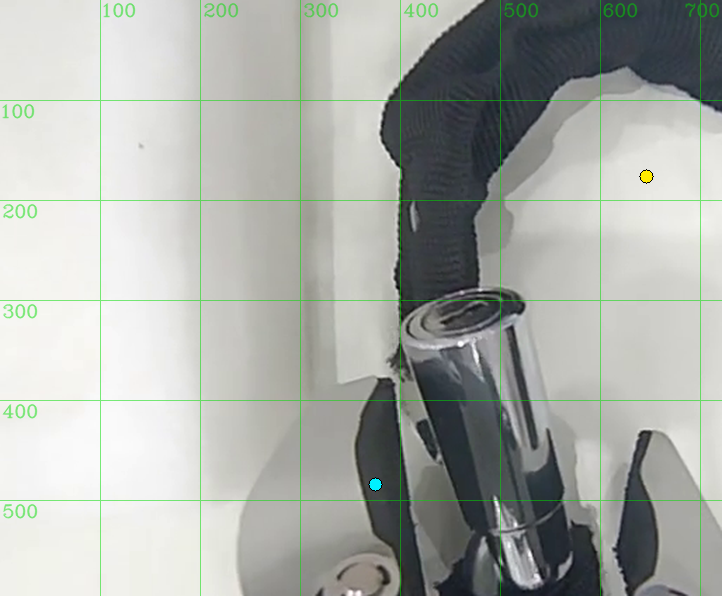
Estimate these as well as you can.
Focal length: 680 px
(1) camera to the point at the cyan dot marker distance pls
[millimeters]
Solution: approximately 99 mm
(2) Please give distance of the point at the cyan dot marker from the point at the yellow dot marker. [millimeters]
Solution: approximately 82 mm
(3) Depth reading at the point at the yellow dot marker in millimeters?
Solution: approximately 131 mm
